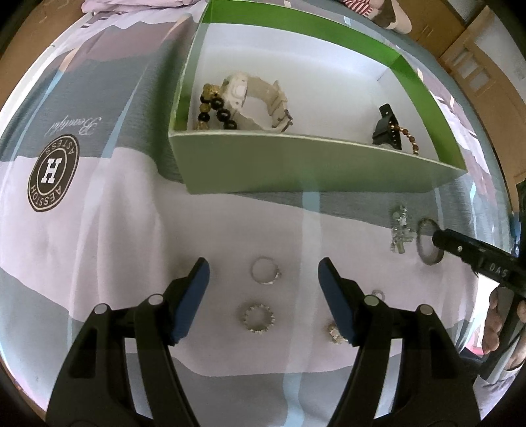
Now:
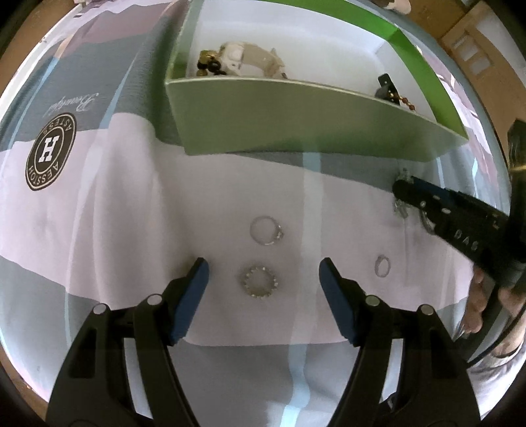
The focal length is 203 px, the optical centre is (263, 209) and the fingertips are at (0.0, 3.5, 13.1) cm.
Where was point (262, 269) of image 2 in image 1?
[260, 307]
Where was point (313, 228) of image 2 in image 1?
[310, 266]
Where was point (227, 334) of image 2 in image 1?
[225, 366]
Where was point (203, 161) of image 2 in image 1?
[204, 202]
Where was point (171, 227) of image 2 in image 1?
[172, 265]
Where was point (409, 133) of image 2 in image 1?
[407, 171]
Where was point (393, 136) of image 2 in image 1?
[392, 174]
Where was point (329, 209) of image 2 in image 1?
[327, 245]
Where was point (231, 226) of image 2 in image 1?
[231, 266]
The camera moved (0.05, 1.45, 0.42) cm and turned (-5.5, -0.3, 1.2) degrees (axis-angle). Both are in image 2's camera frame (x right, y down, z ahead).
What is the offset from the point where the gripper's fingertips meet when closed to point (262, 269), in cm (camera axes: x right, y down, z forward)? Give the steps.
Same point in image 1: (260, 307)
Lens distortion: too large to triangulate
Depth ≈ 12.6 cm
Right of the camera ≈ -0.1 cm
Down from the camera ≈ 3.9 cm
Offset = (right, down, depth) - fingertips = (-0.1, 3.9, 12.6) - (0.0, 3.5, 13.1) = (-0.1, 0.4, -0.5) cm
Between the fingers? yes
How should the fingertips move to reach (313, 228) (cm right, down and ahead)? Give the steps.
Same point in image 1: (310, 266)
Lens distortion: too large to triangulate
Depth ≈ 13.9 cm
Right of the camera = (x - centre x) * depth / focal length = (313 - 263) * 13.9 / 203 = 3.4 cm
Down from the camera = (y - centre y) * depth / focal length = (228 - 209) * 13.9 / 203 = 1.3 cm
Offset = (right, down, depth) - fingertips = (3.4, 1.3, 13.9) - (0.0, 3.5, 13.1) = (3.4, -2.2, 0.8) cm
Between the fingers? no
